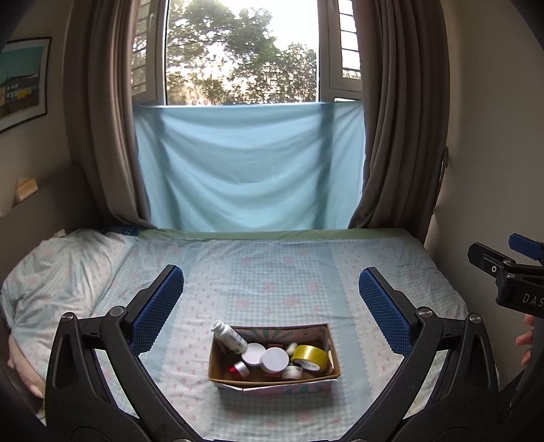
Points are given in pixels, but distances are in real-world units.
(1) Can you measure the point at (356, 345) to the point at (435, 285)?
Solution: 18.1in
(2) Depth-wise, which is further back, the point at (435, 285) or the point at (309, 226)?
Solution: the point at (309, 226)
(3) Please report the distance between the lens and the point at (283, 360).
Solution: 16.6in
